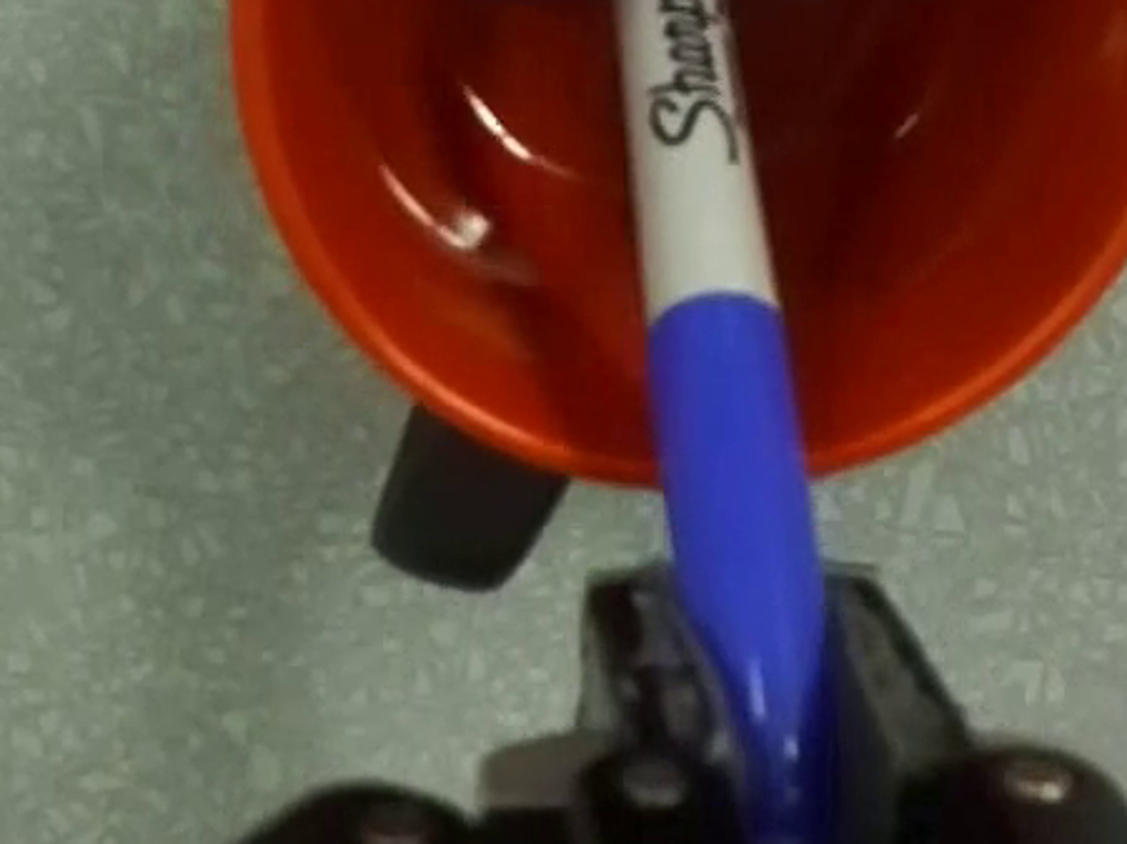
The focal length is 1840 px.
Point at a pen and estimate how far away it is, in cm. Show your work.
Pixel: (725, 366)
Edges: (647, 326), (776, 307)
Size in the image = √((776 − 647)² + (326 − 307)²) = 130 px
Physical size ≈ 1.2 cm
Distance = focal length × physical size / size in the image = 1840 × 1.2 / 130 = 17.0 cm
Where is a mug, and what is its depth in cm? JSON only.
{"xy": [998, 68], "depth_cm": 19.8}
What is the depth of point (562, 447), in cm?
18.4
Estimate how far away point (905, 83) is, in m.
0.220
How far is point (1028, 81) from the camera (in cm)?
19.0
